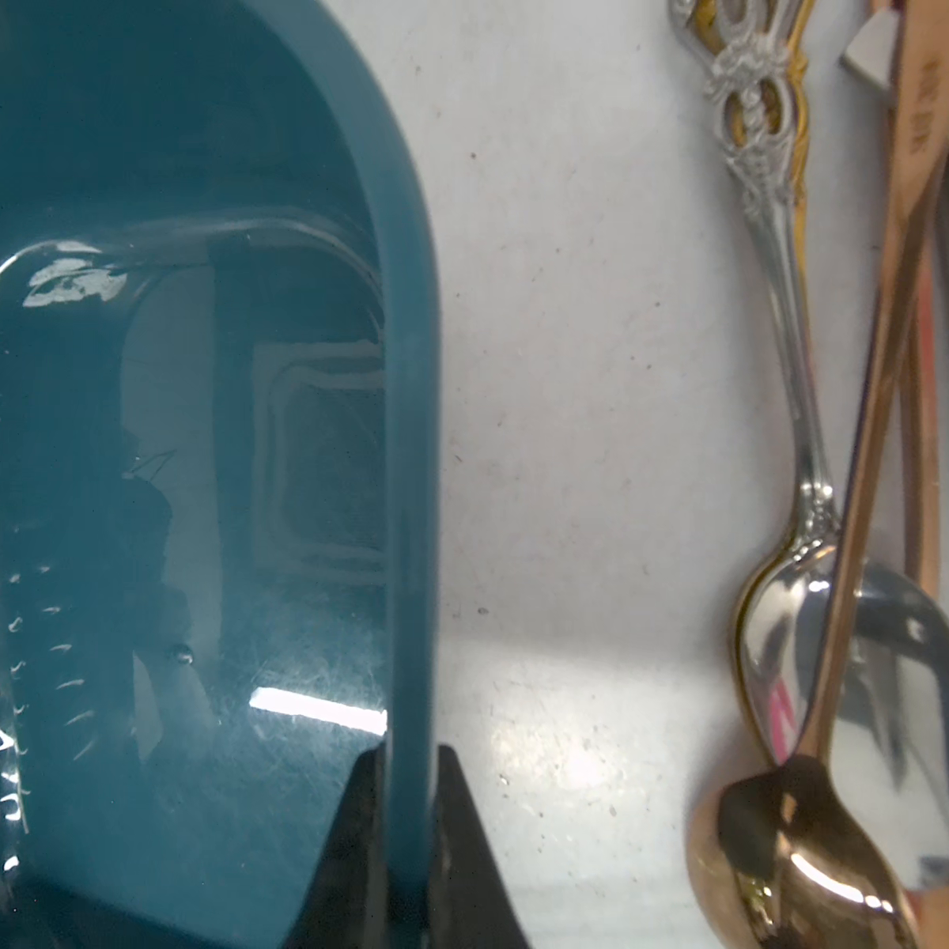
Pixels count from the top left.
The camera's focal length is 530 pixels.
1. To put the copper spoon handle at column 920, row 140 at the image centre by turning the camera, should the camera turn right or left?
right
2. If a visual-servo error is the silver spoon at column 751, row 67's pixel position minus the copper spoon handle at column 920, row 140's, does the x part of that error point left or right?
left
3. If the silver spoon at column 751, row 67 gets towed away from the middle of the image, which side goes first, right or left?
right
